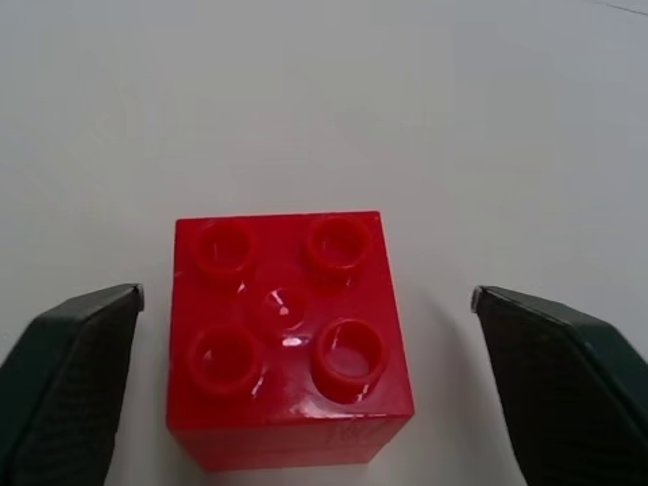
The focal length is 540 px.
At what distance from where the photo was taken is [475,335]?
107 mm

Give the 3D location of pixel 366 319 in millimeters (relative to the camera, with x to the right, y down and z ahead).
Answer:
(6, 11, 80)

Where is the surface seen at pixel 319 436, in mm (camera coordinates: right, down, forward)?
(-1, 29, 80)

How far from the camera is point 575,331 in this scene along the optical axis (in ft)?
0.24

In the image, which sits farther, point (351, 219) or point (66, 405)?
point (351, 219)

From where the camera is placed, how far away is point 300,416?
7.2 cm

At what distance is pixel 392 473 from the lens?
94 mm

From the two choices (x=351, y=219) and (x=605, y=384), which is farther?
(x=351, y=219)

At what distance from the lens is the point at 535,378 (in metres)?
0.08

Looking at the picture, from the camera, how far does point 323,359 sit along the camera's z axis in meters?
0.07

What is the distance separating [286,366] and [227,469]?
0.03m

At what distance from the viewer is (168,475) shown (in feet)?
0.29

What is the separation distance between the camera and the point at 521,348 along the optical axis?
8.6cm

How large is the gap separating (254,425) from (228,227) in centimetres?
3.1

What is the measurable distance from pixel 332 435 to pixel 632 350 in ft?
0.14

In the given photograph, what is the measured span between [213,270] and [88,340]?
2.0cm

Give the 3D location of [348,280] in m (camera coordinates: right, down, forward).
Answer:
(0.004, 0.006, 0.082)

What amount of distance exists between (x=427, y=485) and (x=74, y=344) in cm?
6.4

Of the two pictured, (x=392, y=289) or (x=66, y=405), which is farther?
(x=392, y=289)

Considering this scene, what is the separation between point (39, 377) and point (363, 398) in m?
0.04

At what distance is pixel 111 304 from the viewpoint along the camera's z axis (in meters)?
0.08
